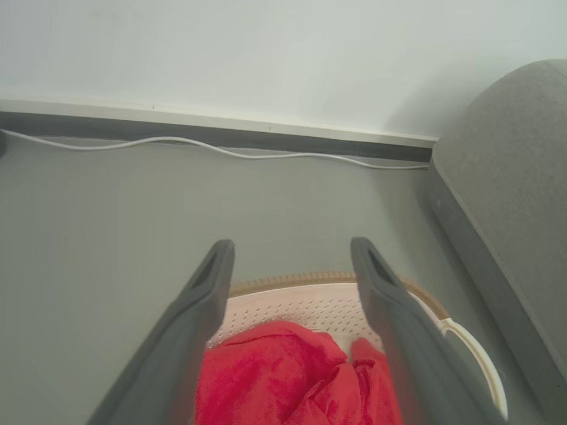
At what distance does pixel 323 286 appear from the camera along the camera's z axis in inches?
11.78

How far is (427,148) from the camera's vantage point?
715mm

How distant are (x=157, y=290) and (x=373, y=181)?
0.490 m

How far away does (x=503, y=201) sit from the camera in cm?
41.4

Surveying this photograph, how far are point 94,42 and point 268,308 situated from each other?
0.452 metres

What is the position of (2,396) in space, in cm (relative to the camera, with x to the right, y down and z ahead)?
(-30.3, 19.8, 29.9)

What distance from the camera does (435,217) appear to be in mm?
633

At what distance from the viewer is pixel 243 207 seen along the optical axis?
52.7 cm

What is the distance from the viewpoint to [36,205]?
1.456 feet

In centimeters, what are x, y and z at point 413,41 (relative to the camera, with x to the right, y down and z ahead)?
(22.5, -29.7, 49.6)

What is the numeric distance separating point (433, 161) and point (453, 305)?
0.900ft

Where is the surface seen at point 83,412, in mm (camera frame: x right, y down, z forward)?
(-217, 217, 305)

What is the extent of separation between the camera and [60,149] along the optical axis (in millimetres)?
517

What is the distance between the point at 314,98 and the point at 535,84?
1.146 feet

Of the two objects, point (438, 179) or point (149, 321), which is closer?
point (149, 321)

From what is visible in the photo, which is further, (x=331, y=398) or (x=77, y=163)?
(x=77, y=163)

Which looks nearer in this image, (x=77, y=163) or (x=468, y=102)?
(x=77, y=163)

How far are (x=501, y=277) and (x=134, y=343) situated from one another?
524 millimetres

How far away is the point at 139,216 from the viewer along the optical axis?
47.1cm

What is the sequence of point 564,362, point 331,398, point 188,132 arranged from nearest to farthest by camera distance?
1. point 331,398
2. point 564,362
3. point 188,132

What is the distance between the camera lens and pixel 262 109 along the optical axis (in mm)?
571

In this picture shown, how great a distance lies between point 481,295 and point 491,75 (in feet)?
1.460

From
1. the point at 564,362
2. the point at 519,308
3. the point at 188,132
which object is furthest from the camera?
the point at 188,132
